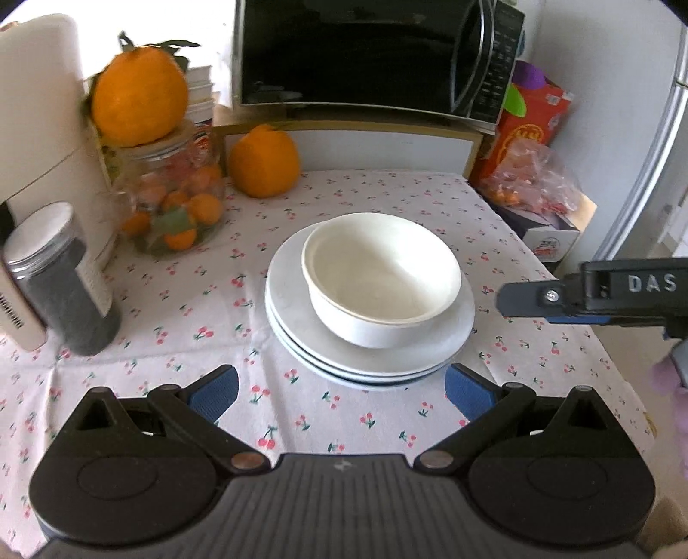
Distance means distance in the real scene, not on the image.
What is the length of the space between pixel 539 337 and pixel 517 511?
1.039 feet

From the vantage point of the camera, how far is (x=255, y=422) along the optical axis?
20.8cm

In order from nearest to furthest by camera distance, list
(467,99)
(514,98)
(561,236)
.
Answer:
1. (467,99)
2. (514,98)
3. (561,236)

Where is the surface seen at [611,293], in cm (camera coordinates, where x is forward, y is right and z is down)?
(9.1, 10.4, 0.1)

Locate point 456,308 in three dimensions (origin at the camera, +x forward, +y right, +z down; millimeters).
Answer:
(250, 94, 13)

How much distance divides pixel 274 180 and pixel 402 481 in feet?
1.265

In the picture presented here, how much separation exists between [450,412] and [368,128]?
0.437 m

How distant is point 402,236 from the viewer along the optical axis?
0.847 feet

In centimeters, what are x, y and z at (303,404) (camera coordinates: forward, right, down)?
(22.5, -2.8, 8.3)

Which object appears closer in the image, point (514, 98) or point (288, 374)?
point (288, 374)

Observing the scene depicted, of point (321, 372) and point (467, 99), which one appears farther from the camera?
point (467, 99)

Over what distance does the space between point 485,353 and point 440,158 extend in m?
0.422

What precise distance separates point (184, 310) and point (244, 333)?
65 mm

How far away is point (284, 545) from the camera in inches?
1.45

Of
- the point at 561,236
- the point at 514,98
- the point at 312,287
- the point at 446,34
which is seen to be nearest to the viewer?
the point at 312,287

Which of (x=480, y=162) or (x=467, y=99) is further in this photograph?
(x=480, y=162)

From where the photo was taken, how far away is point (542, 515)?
1.45 inches

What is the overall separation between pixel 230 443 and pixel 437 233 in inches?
15.23

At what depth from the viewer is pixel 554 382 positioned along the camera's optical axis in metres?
0.259

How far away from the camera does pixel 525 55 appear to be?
64.2 centimetres

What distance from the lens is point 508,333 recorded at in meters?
0.298

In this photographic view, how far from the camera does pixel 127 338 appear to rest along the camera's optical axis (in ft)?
0.772

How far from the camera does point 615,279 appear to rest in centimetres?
8.9
